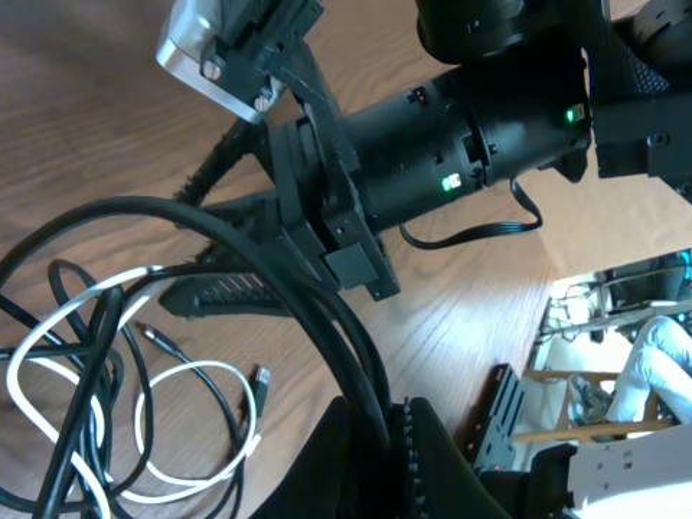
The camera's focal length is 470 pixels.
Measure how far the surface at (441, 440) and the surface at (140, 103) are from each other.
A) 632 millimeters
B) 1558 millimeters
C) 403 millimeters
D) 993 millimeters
C
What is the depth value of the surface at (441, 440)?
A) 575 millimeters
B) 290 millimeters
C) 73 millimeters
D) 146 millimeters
C
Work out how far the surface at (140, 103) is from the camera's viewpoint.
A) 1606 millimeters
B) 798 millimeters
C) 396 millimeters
C
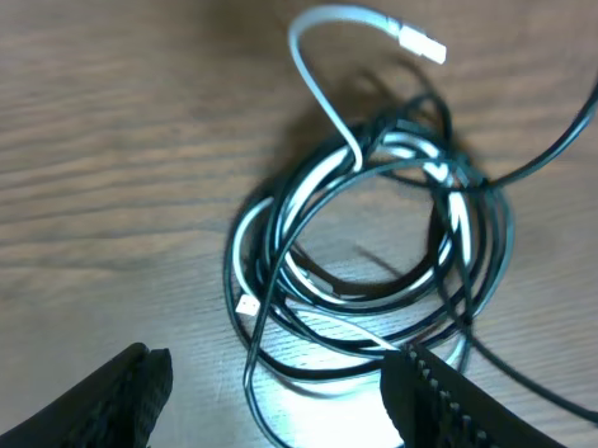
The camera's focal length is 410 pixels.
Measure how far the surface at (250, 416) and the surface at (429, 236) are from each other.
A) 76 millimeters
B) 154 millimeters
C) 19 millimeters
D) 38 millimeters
B
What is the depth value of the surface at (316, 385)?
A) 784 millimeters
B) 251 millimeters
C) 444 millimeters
B
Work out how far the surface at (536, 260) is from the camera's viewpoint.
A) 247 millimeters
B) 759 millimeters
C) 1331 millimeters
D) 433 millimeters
A
